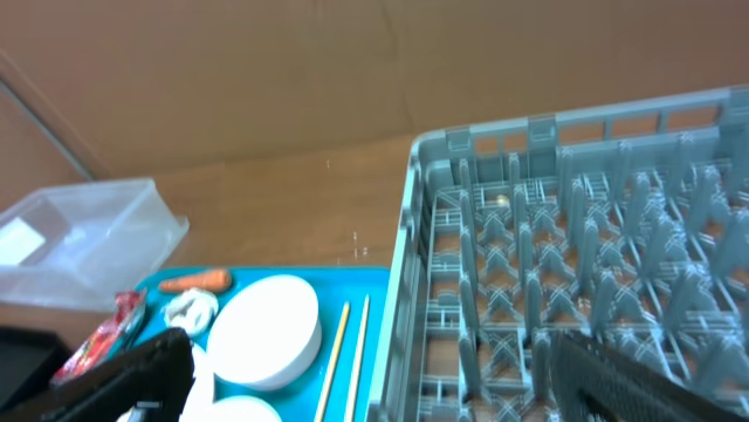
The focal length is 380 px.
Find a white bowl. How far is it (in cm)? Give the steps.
Location: (266, 332)
Endpoints: (264, 279), (264, 389)
Apparent span = 389 - 279 = 110 px
Actual span ≈ 11.9 cm
Distance = focal length · actual span / apparent span = 380 · 11.9 / 110 = 41.1 cm
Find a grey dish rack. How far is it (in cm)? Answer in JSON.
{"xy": [568, 233], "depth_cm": 41.2}
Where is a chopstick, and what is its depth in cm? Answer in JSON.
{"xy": [365, 312], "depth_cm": 41.9}
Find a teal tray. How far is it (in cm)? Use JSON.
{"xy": [342, 285], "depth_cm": 46.1}
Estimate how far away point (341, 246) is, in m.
0.516
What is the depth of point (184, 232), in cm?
65.1
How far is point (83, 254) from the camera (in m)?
0.490
